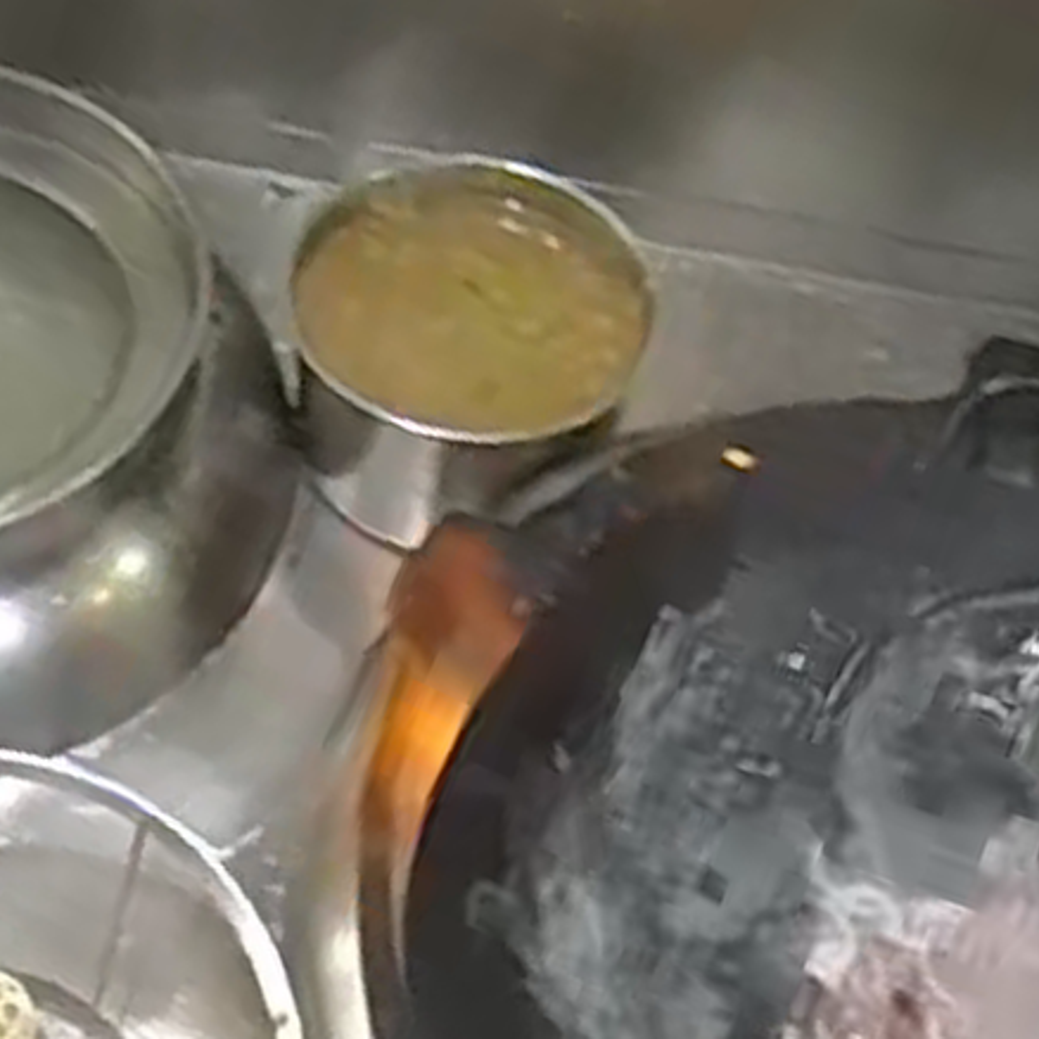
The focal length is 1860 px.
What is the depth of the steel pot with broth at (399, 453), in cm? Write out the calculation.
Edges: (412, 164), (409, 551)
Real size ≈ 21.0 cm
Size in the image = sqrt((412 - 409)^2 + (551 - 164)^2) = 387 px
Depth = focal length * real size / size in the image = 1860 * 21.0 / 387 = 100.9 cm
